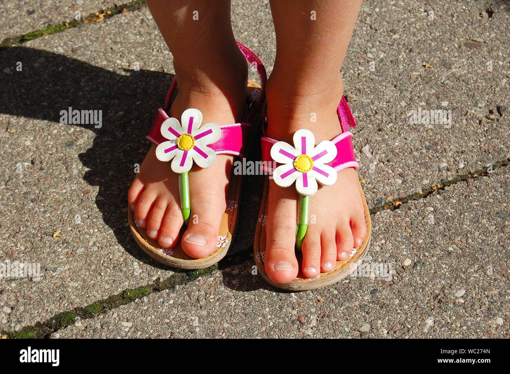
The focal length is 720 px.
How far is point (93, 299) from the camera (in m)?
0.418
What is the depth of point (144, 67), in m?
0.530
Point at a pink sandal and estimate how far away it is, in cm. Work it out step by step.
Pixel: (204, 155)
Edges: (168, 264), (241, 44)
Apparent span = √((241 − 168)² + (264 − 44)²) = 232 px
Real span ≈ 14.0 cm
Depth = focal length × real span / apparent span = 720 × 14.0 / 232 = 43.4 cm
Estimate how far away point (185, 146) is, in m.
0.431
